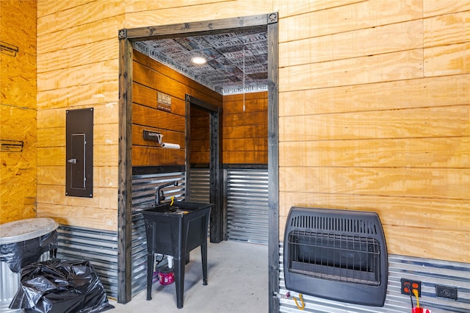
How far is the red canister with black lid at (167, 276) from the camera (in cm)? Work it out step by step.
Endpoints: (166, 267), (166, 285)
True size: about 18.4 cm
Apparent size = 285 - 267 = 18 px
Focal length: about 260 px
Distance from the camera = focal length * true size / apparent size = 260 * 18.4 / 18 = 265.8 cm
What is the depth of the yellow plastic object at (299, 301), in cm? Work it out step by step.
Endpoints: (297, 296), (304, 309)
True size: about 9.7 cm
Apparent size = sqrt((304 - 297)^2 + (309 - 296)^2) = 15 px
Distance from the camera = focal length * true size / apparent size = 260 * 9.7 / 15 = 168.1 cm
